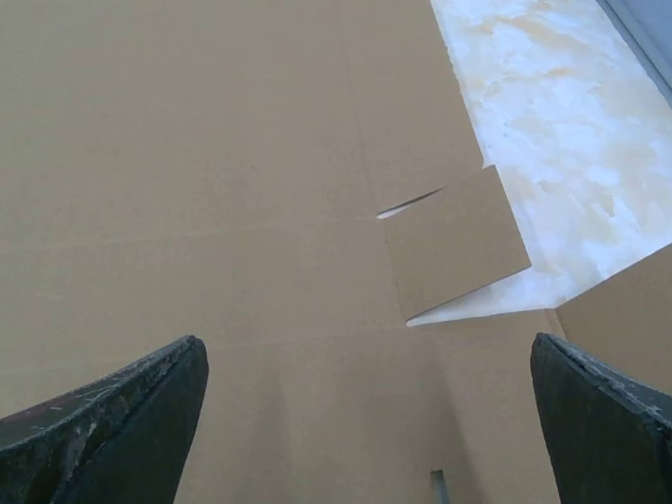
What's the distance to the cardboard seen at <167, 182> from the camera position in centimeters? Answer in a sentence.
The cardboard seen at <167, 182> lies at roughly 27.6 cm from the camera.
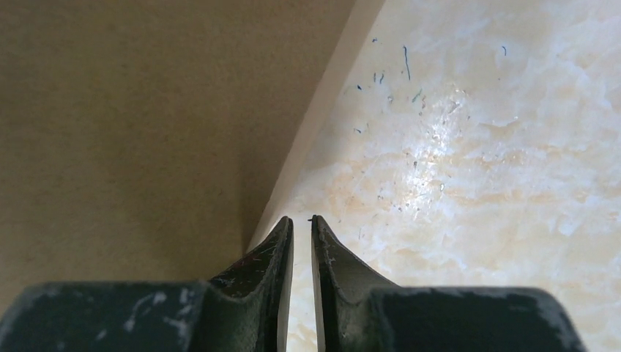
What's the distance to the spot at <567, 152> from the camera position in centimeters? Answer in a sentence.
The spot at <567, 152> lies at roughly 23.5 cm from the camera.
